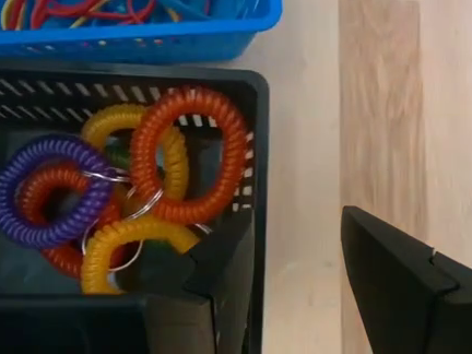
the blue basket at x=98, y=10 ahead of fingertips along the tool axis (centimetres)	9.1
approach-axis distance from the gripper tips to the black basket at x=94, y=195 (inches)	1.1
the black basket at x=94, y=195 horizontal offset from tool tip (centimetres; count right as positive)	-7.9
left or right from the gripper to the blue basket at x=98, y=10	left
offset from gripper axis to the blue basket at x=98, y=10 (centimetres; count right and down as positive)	(-9.5, -6.6)
